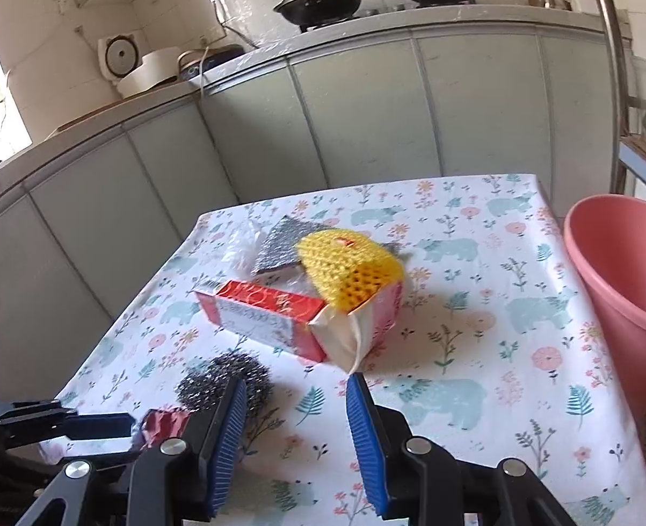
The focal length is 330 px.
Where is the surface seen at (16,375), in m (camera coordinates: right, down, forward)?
(-0.644, 0.217, 0.444)

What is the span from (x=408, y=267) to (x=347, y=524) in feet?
0.75

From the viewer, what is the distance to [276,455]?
0.18 metres

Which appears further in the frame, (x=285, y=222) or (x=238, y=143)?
(x=238, y=143)

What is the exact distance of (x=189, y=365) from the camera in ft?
0.89

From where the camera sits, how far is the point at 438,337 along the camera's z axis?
0.760 ft

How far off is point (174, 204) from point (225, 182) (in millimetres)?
302

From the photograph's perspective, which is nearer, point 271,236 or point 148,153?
point 271,236

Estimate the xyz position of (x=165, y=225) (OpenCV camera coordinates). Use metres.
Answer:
(-0.477, -0.125, 0.932)

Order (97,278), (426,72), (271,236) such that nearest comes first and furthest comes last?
1. (271,236)
2. (97,278)
3. (426,72)

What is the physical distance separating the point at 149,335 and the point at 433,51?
99.9 centimetres

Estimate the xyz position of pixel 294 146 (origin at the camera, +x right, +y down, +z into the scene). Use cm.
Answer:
(-9.3, -40.8, 110.8)

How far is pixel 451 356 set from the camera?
8.40 inches

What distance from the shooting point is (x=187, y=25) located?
1.34 metres

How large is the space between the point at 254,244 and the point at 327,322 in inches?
5.78

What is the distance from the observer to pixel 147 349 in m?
0.31

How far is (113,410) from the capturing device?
0.24 metres

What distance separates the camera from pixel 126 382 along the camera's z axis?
0.27 meters

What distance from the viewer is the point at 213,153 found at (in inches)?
45.83

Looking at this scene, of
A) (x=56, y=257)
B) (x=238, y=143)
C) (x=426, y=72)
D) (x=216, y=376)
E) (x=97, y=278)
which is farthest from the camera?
(x=238, y=143)

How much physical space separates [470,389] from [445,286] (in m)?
0.11

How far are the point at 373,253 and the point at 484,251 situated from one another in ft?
0.48

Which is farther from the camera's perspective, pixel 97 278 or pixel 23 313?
pixel 97 278
